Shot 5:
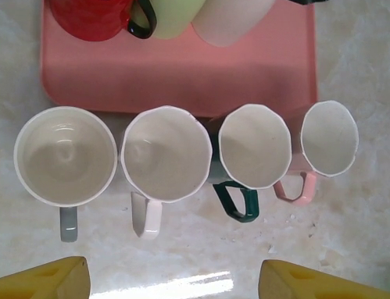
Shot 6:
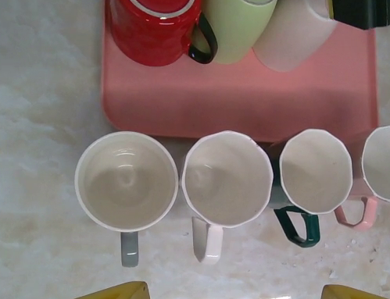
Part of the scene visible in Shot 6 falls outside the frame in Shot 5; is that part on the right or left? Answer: left
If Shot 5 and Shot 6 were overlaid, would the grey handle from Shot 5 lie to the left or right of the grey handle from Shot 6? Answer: left
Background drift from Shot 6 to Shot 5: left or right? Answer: left
